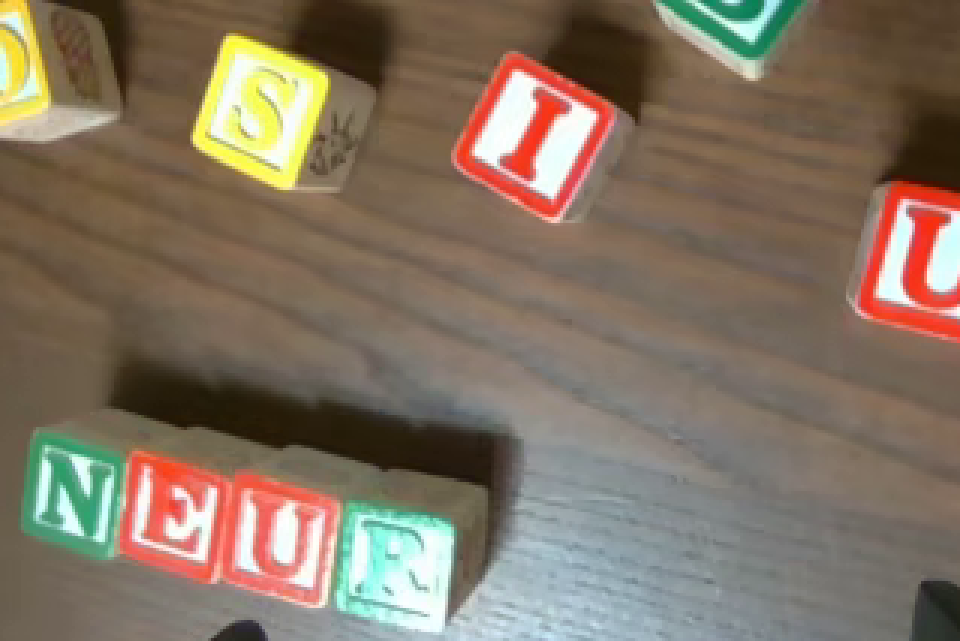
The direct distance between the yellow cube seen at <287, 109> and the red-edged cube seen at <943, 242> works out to 0.154 metres.
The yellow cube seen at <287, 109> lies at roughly 0.235 metres from the camera.
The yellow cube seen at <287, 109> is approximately 0.038 metres in width.
